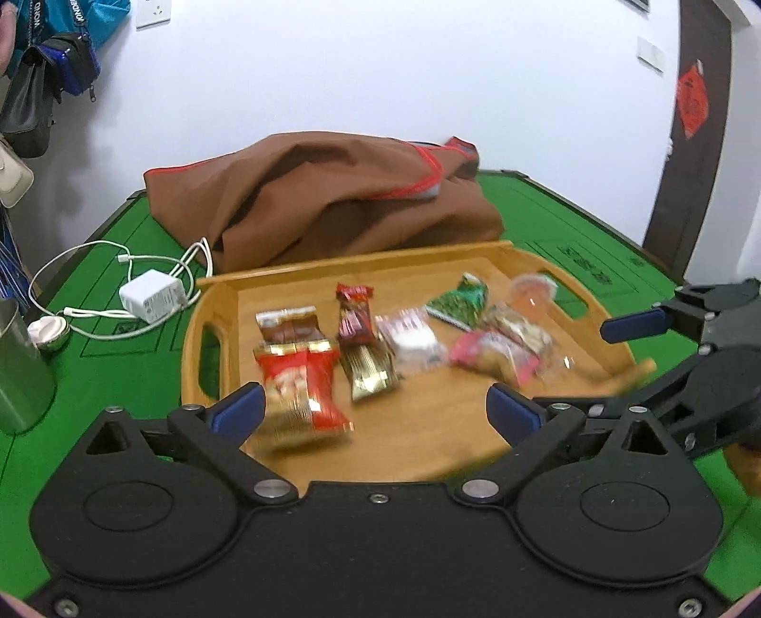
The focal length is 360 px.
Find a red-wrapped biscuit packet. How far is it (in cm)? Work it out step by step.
Position in the image: (355, 327)
Endpoints: (339, 315), (370, 314)
Size in pixels = sqrt((370 - 339)**2 + (315 - 314)**2) = 31 px
Actual size ~ 2.6 cm
Depth = focal length * actual size / size in pixels = 360 * 2.6 / 31 = 30.2 cm
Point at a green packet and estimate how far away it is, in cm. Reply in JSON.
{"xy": [461, 305], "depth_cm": 31.6}
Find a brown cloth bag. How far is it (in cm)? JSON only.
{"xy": [286, 198], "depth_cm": 34.3}
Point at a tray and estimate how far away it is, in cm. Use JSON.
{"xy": [426, 430], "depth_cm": 22.8}
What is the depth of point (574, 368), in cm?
27.7
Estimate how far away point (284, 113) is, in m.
0.703
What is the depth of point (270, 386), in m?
0.209
